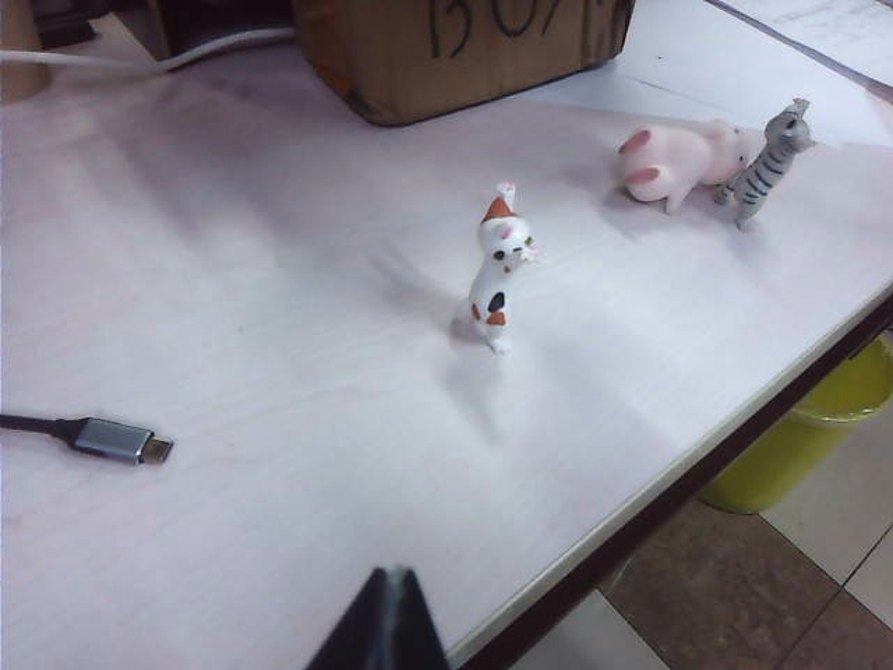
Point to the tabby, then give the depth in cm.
(x=770, y=147), 27.3 cm

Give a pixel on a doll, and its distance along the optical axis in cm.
(x=681, y=155), 29.9 cm

